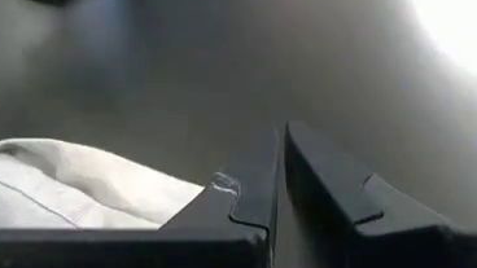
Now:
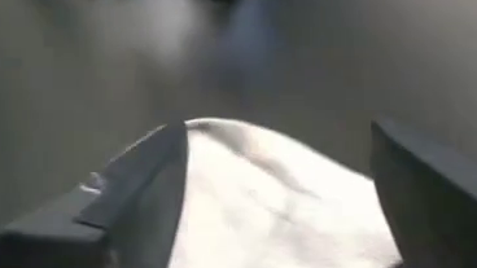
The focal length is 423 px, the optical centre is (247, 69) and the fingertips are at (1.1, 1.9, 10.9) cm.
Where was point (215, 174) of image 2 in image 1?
[22, 201]
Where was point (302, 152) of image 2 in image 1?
[127, 168]
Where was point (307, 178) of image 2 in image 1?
[129, 195]
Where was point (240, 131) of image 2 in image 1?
[55, 152]
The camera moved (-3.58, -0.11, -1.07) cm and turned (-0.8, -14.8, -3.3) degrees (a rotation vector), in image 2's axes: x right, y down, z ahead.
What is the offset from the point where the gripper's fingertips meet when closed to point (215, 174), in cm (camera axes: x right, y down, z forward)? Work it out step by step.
Same point in image 1: (22, 201)
Lens distortion: small
With the camera's turn undone = (22, 201) rotated by (0.8, 14.8, 3.3) degrees = (142, 173)
Parallax in x = 142 - 215 = -73 px
Pixels from centre = 142 - 247 = -105 px
Depth = (focal length * move right - pixels from centre * move ahead) / parallax = (423 * (-3.58) - (-105) * (-1.07)) / (-73) = (-1514.34 - 112.35) / (-73) = -1626.69 / (-73) = 22.3 cm
Right of the camera = (x - centre x) * depth / focal length = (215 - 247) * 22.3 / 423 = -1.7 cm
Down from the camera = (y - centre y) * depth / focal length = (174 - 69) * 22.3 / 423 = 5.5 cm
Offset = (right, down, depth) - fingertips = (-1.7, 5.5, 22.3) - (1.1, 1.9, 10.9) = (-2.8, 3.6, 11.4) cm
Would closing now pinch that exact spot? no
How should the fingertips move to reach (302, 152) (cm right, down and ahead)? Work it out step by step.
Same point in image 1: (127, 168)
Lens distortion: small
With the camera's turn undone = (127, 168) rotated by (0.8, 14.8, 3.3) degrees = (234, 154)
Parallax in x = 234 - 302 = -68 px
Pixels from centre = 234 - 247 = -13 px
Depth = (focal length * move right - pixels from centre * move ahead) / parallax = (423 * (-3.58) - (-13) * (-1.07)) / (-68) = (-1514.34 - 13.91) / (-68) = -1528.25 / (-68) = 22.5 cm
Right of the camera = (x - centre x) * depth / focal length = (302 - 247) * 22.5 / 423 = 2.9 cm
Down from the camera = (y - centre y) * depth / focal length = (152 - 69) * 22.5 / 423 = 4.4 cm
Offset = (right, down, depth) - fingertips = (2.9, 4.4, 22.5) - (1.1, 1.9, 10.9) = (1.8, 2.5, 11.6) cm
Would closing now pinch that exact spot? no
